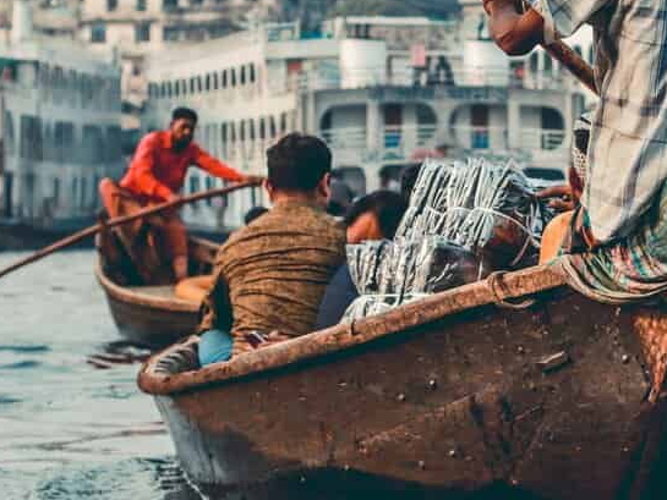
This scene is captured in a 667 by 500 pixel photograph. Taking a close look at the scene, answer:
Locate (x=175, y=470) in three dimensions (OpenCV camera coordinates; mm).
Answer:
(-745, 1047, 11221)

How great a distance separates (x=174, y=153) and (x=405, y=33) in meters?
54.8

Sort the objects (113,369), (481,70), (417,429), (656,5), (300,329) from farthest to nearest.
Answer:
(481,70), (113,369), (300,329), (417,429), (656,5)

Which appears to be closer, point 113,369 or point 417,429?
point 417,429

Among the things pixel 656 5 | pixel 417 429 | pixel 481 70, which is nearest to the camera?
pixel 656 5

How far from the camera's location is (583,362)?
731cm

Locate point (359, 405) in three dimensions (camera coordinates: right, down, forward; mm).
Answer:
(91, 547, 8243)

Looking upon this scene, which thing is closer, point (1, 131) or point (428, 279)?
point (428, 279)

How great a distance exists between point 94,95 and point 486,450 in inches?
2867

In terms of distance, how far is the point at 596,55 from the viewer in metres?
7.03

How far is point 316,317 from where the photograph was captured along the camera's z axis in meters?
9.77

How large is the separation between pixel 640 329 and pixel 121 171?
73161 millimetres

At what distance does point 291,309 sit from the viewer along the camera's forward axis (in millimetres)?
9834

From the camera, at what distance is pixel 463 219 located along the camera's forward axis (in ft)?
29.8

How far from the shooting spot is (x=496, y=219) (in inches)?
357

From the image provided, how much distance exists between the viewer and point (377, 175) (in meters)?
61.1

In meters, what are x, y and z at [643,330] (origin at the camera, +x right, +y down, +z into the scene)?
(0.95, 0.25, 7.11)

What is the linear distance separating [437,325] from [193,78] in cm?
7158

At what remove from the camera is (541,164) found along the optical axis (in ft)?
195

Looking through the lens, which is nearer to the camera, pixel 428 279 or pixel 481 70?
pixel 428 279

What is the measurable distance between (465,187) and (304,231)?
0.88 m

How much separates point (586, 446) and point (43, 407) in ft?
26.2

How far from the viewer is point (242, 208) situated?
2660 inches
